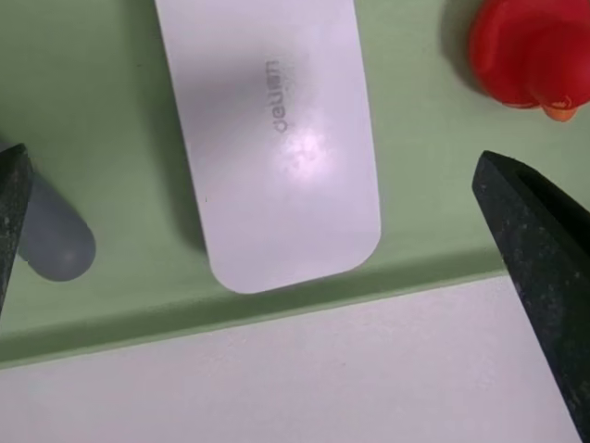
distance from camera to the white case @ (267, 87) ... 18.2 cm.
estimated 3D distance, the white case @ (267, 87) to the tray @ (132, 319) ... 10.2 cm.
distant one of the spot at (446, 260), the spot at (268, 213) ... The spot at (446, 260).
